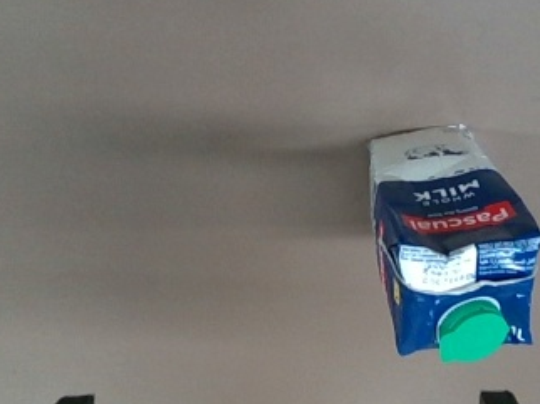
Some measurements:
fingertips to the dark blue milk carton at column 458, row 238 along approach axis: 15 centimetres
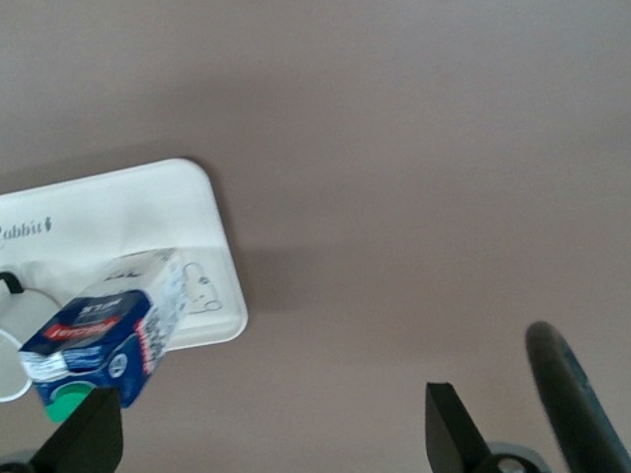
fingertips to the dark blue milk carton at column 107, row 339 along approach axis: 22 centimetres
